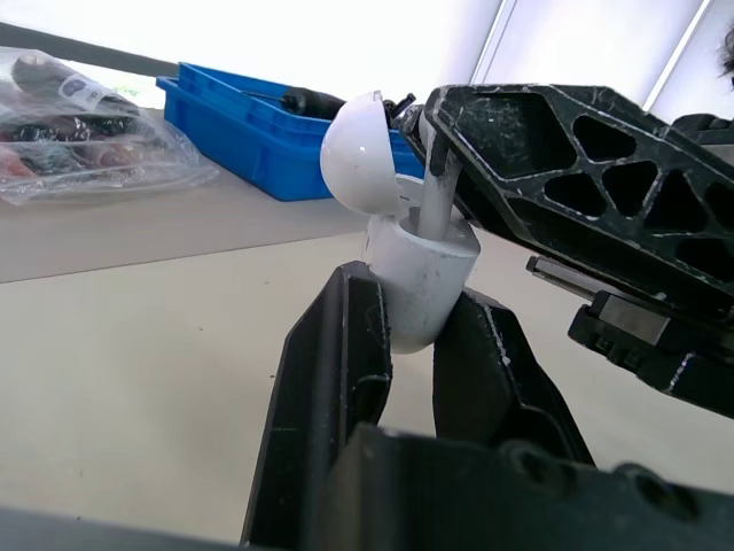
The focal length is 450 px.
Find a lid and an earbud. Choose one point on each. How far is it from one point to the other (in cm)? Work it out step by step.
Lid: at (361, 150), depth ≈ 7.2 cm
Earbud: at (436, 195), depth ≈ 7.6 cm
Difference across the image ≈ 1.4 cm
Depth difference = 7.6 − 7.2 = 0.4 cm
Straight-line distance = √(difference across the image² + depth difference²) = √(1.4² + 0.4²) = 1.5 cm
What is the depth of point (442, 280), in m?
0.077
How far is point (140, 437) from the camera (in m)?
0.173
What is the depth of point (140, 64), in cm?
65.3
